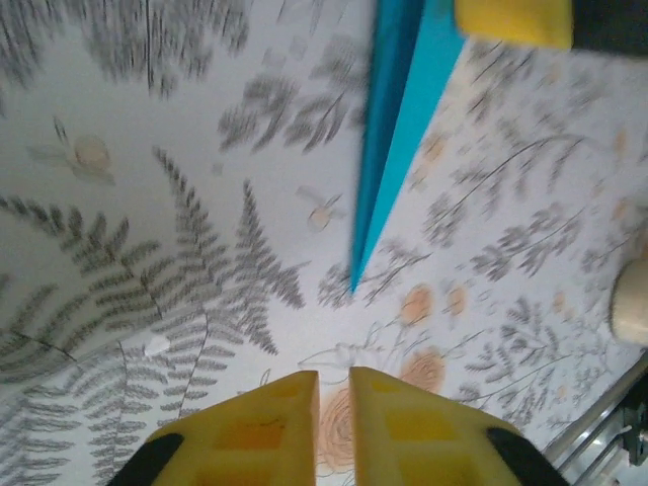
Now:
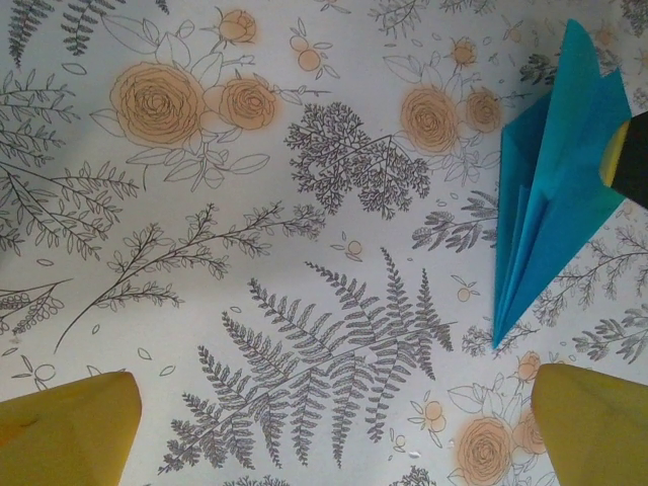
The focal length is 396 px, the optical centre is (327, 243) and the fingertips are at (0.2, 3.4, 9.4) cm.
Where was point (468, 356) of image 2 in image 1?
[328, 310]
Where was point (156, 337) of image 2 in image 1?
out of view
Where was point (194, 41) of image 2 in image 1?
out of view
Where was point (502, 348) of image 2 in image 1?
[380, 288]
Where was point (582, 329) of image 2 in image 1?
[484, 245]
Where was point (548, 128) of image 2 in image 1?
out of view
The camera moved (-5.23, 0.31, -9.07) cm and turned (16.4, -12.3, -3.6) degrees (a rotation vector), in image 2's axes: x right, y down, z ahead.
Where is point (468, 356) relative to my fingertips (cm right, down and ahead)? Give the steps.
In image 1: (328, 310)
Lens distortion: small
Corrected for the turn = (328, 310) rotated by (-16.4, 12.3, 3.6) degrees = (411, 443)
Parallax in y = 443 - 356 = 87 px
Pixels from centre = 443 - 243 = 200 px
Depth = (focal length × move down - pixels from centre × move ahead) / parallax = (396 × 0.31 - 200 × (-9.07)) / 87 = (122.76 - (-1814)) / 87 = 1936.76 / 87 = 22.3 cm
Right of the camera = (x - centre x) × depth / focal length = (468 - 327) × 22.3 / 396 = 7.9 cm
Down from the camera = (y - centre y) × depth / focal length = (356 - 243) × 22.3 / 396 = 6.4 cm
Offset = (right, down, depth) - fingertips = (7.9, 6.4, 22.3) - (0.2, 3.4, 9.4) = (7.7, 3.0, 12.9) cm
Between the fingers? no
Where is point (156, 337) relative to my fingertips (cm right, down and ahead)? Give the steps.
In image 1: out of view, so can't triangulate
Depth by eye ≈ 17.2 cm
Right of the camera = (x - centre x) × depth / focal length = (156 - 327) × 17.2 / 396 = -7.4 cm
Down from the camera = (y - centre y) × depth / focal length = (337 - 243) × 17.2 / 396 = 4.1 cm
Offset = (right, down, depth) - fingertips = (-7.4, 4.1, 17.2) - (0.2, 3.4, 9.4) = (-7.6, 0.7, 7.8) cm
Between the fingers? no
